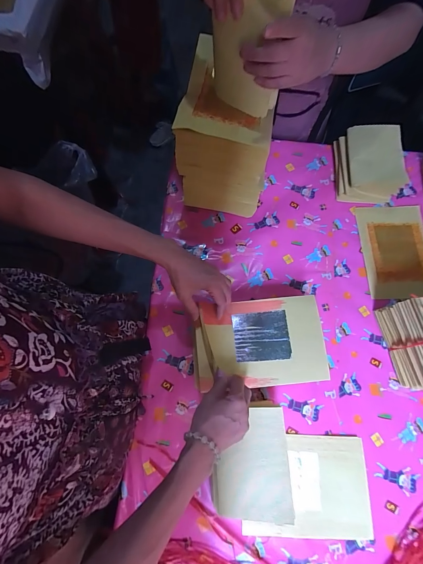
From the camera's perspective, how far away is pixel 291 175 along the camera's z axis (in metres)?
0.696

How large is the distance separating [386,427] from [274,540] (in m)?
0.292

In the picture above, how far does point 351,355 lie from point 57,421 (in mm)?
542

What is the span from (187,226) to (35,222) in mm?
350

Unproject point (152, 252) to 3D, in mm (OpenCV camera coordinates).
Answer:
(-89, -45, 421)

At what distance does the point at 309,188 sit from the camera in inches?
26.77

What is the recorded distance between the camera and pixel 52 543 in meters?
0.319

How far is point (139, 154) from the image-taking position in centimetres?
160.3

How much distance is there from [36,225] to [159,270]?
0.281 metres

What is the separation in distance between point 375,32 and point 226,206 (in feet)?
1.181

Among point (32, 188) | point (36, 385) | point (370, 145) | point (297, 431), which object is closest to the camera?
point (36, 385)

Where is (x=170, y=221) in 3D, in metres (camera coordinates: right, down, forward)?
(-0.097, -0.142, 0.649)

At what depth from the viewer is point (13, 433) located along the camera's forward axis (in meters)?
0.202

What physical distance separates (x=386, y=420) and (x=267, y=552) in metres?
0.319

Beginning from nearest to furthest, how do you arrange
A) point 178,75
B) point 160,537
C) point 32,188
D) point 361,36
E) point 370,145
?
point 160,537, point 32,188, point 361,36, point 370,145, point 178,75

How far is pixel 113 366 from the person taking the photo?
38.8 centimetres

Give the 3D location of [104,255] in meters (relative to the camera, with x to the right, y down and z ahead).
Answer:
(-0.548, -0.138, 1.422)

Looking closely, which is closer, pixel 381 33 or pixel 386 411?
pixel 381 33

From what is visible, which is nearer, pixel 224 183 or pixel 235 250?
pixel 224 183

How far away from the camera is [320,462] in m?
0.519

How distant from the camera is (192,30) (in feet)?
4.015

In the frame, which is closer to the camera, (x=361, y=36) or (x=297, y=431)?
(x=361, y=36)

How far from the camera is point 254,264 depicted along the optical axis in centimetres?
62.3
